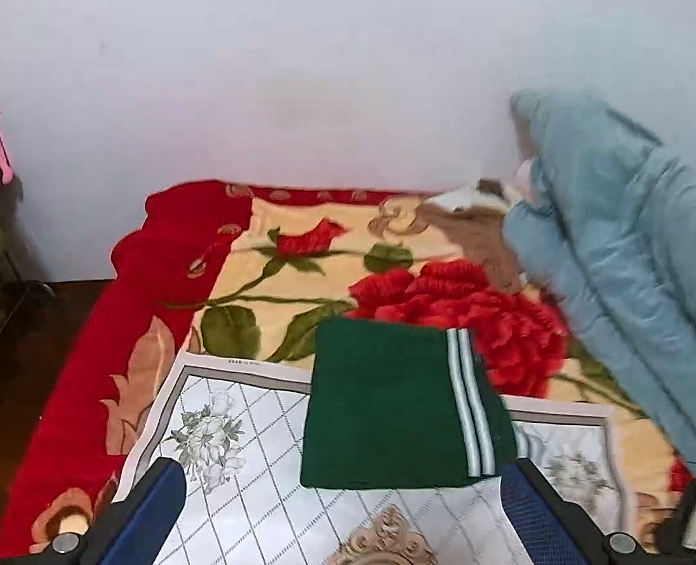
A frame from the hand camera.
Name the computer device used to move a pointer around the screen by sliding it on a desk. A mouse
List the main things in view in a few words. Green striped cloth, patterned mat, floral blanket, light blue bedding, wall, gripper fingers
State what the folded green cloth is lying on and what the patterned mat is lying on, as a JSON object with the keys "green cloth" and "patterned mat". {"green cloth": "on the patterned mat", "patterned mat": "on the floral blanket"}
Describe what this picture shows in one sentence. A folded dark green cloth with white stripes lies on a white patterned mat over a red and cream floral blanket, with light blue bedding to the right and gripper fingers at the bottom edge.
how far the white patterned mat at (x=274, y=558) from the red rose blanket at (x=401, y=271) 24.9 in
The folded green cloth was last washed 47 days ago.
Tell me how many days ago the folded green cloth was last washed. The folded green cloth was last washed 47 days ago.
